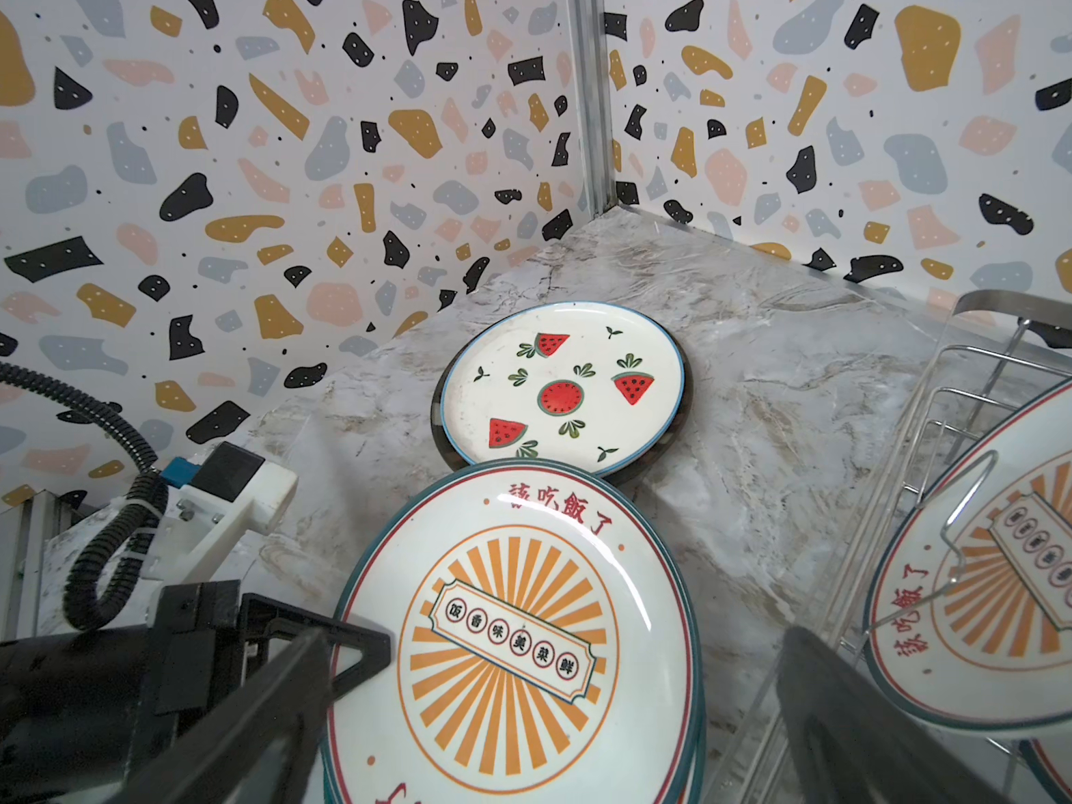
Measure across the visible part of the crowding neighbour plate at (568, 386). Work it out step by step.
Physical size ~ 21.5 cm
Opposite edges: (440, 380), (688, 393)
Size in pixels = sqrt((688 - 440)**2 + (393 - 380)**2) = 248 px
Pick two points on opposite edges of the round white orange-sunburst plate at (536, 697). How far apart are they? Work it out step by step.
Physical size ~ 17.7 cm
Opposite edges: (389, 632), (695, 632)
Size in pixels = 695 - 389 = 306 px
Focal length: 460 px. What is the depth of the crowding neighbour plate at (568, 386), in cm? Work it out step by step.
Distance = focal length * physical size / size in pixels = 460 * 21.5 / 248 = 39.9 cm
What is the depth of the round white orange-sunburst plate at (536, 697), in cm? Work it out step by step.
Distance = focal length * physical size / size in pixels = 460 * 17.7 / 306 = 26.6 cm
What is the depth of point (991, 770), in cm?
21.3
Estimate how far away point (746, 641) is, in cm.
26.4
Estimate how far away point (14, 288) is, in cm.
37.8
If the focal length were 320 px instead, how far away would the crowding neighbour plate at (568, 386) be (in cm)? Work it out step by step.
Distance = focal length * physical size / size in pixels = 320 * 21.5 / 248 = 27.7 cm
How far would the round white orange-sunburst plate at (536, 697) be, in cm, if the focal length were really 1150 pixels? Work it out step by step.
Distance = focal length * physical size / size in pixels = 1150 * 17.7 / 306 = 66.5 cm
